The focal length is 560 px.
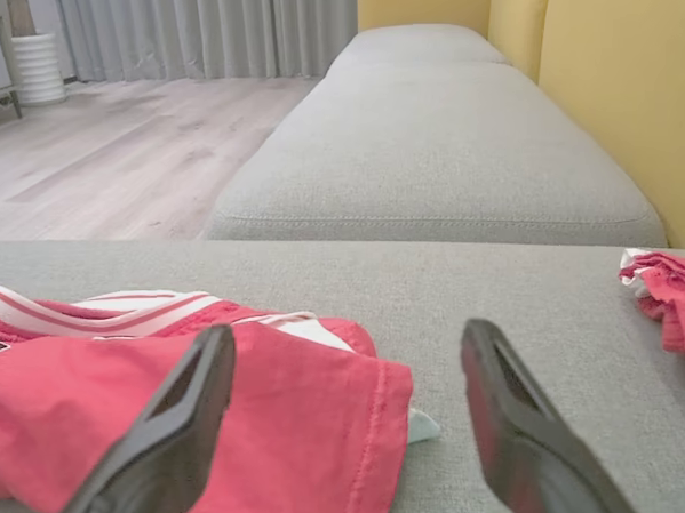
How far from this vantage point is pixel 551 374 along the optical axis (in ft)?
1.002

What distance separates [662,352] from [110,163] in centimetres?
213.5

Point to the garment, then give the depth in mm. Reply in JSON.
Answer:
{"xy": [65, 398], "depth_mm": 233}

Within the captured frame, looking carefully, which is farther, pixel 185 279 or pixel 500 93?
pixel 500 93

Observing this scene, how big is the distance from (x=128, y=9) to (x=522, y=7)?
2.942 meters

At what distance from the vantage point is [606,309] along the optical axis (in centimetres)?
37.0

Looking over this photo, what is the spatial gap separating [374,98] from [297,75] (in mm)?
2880

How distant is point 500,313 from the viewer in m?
0.364

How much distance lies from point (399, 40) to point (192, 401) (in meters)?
2.103

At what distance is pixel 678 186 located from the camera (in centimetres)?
65.8

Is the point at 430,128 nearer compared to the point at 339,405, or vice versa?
the point at 339,405

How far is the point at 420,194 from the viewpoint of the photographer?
668mm

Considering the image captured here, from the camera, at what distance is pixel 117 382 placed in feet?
0.811

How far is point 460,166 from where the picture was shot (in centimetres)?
71.6

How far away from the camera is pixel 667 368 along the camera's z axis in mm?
311

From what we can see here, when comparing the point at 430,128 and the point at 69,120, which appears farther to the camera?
the point at 69,120

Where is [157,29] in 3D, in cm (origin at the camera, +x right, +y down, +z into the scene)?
(-122.2, -149.9, 379.5)

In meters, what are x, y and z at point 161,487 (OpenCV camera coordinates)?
(-0.024, 0.031, 0.074)
